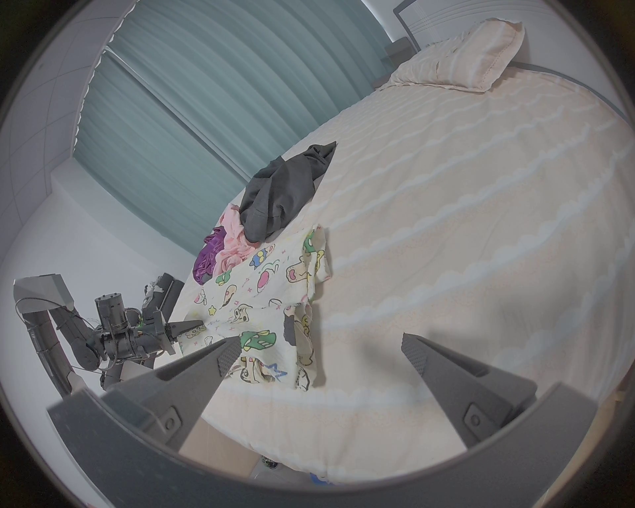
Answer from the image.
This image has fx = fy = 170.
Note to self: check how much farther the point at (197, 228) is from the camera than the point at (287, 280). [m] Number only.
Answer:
1.719
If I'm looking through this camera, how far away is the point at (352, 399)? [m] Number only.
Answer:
0.118
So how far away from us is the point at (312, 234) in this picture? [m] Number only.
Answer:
0.246
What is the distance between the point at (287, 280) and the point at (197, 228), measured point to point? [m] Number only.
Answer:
2.330
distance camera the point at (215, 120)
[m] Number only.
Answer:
1.117
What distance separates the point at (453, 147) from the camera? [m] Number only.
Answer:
0.191
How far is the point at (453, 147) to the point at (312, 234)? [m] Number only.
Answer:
0.261
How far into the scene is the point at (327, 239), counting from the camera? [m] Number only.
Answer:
0.261
